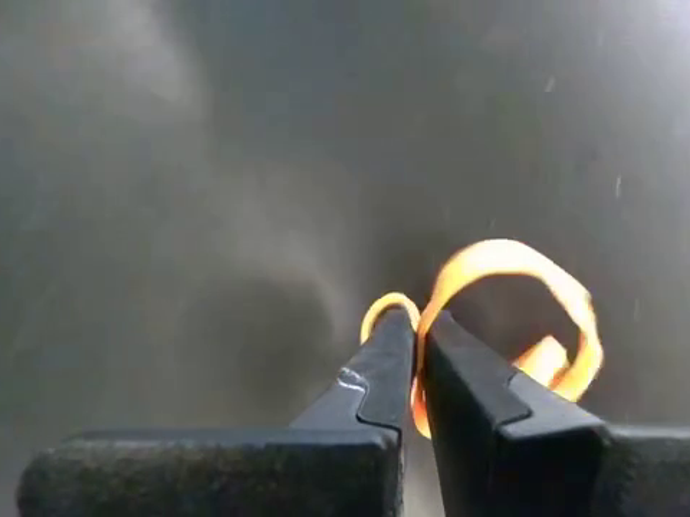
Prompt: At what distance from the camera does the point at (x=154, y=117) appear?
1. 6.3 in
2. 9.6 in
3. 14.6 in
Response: 1.

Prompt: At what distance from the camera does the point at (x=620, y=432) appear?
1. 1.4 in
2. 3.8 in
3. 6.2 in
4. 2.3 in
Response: 1.

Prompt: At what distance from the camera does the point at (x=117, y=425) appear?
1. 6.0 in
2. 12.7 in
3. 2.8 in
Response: 1.

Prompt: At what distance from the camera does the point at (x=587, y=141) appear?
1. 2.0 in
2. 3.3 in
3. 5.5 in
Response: 3.

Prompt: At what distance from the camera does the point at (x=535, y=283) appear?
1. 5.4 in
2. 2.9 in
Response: 1.

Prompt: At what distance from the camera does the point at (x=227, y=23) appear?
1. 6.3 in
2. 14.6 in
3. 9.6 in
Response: 1.

